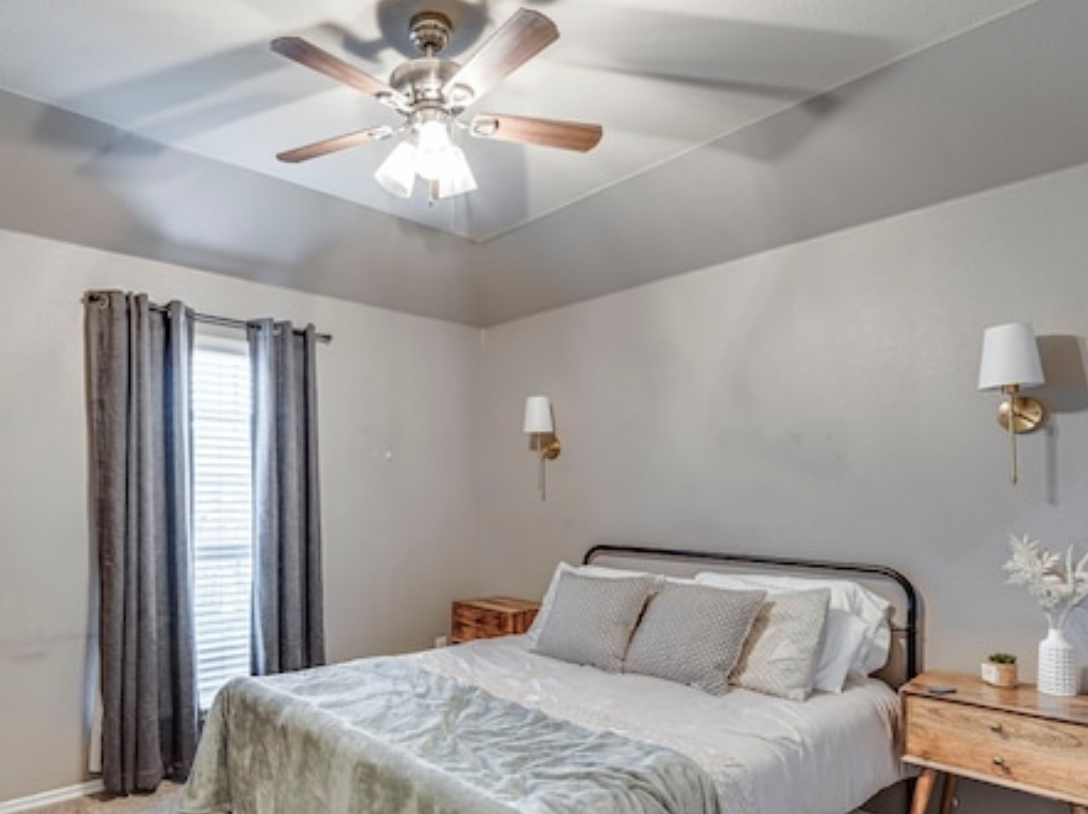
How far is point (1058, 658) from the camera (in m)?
2.432
